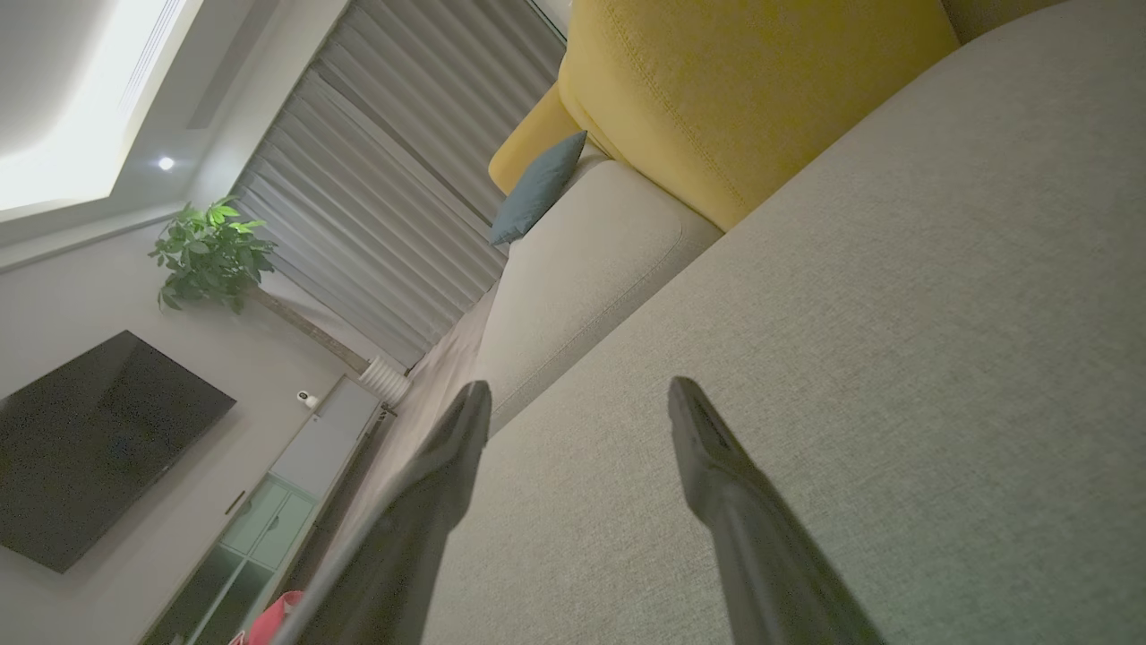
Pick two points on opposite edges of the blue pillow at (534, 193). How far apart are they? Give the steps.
Actual size ≈ 51.1 cm
Endpoints: (501, 243), (576, 134)
Apparent size = √((576 - 501)² + (243 - 134)²) = 132 px
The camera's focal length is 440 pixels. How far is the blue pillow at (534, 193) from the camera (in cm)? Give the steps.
Depth = focal length · actual size / apparent size = 440 · 51.1 / 132 = 170.3 cm
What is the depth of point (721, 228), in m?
0.64
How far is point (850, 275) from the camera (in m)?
0.26
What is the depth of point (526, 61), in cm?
323.9
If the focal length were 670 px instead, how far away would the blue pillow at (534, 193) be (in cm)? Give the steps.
Depth = focal length · actual size / apparent size = 670 · 51.1 / 132 = 259.4 cm
